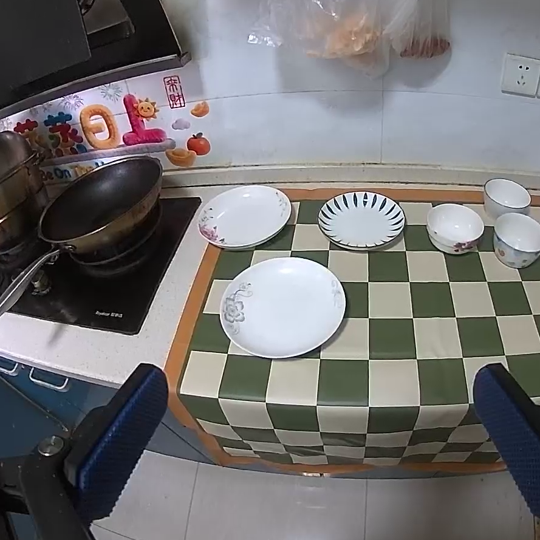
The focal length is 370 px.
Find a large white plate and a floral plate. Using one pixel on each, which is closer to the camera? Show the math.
Large white plate: at (283, 307), depth ≈ 63.5 cm
Floral plate: at (245, 216), depth ≈ 82.6 cm
Compare the depths: 63.5 < 82.6
Closer to the camera: large white plate
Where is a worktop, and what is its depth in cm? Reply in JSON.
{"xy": [438, 330], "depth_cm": 58.0}
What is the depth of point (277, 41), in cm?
55.8
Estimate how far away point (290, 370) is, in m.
0.549
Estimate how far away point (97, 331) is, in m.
0.612
